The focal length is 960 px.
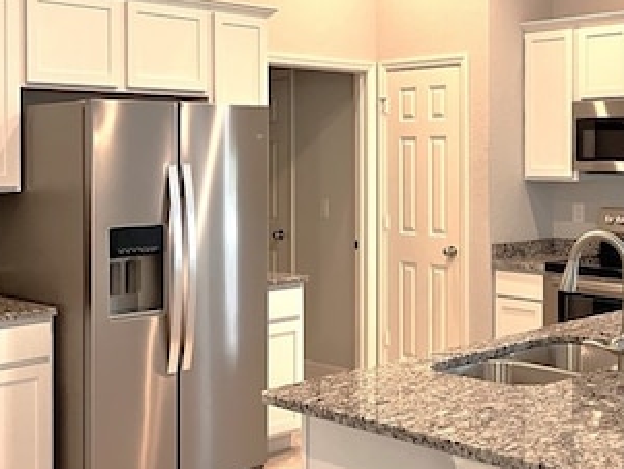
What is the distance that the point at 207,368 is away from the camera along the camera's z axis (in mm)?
4216

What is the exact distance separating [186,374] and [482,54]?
2447 mm

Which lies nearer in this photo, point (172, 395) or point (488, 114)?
point (172, 395)

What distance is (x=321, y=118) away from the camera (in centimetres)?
627

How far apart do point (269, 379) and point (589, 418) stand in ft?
9.14

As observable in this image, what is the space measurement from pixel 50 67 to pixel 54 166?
0.47 meters

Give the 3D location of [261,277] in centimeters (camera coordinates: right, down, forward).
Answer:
(-22, 19, 439)

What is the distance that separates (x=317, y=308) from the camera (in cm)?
643

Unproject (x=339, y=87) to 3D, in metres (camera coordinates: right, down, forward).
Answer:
(0.18, -0.93, 6.10)

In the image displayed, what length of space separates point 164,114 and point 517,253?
7.99ft

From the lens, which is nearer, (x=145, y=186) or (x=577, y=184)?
(x=145, y=186)

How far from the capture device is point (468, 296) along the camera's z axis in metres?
5.42

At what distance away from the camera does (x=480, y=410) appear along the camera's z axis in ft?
7.00

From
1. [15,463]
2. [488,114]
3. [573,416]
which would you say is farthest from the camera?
[488,114]

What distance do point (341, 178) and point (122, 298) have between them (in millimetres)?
2391

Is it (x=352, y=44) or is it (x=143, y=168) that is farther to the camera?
(x=352, y=44)

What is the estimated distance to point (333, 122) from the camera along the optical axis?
243 inches

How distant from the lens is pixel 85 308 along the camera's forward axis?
3.87m

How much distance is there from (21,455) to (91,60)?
164cm

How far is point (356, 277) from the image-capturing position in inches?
238

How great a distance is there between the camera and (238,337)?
4.31 metres

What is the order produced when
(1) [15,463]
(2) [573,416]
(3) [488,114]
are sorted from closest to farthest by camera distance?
(2) [573,416] < (1) [15,463] < (3) [488,114]

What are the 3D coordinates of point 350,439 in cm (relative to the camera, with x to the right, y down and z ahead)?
(9, 48, 232)
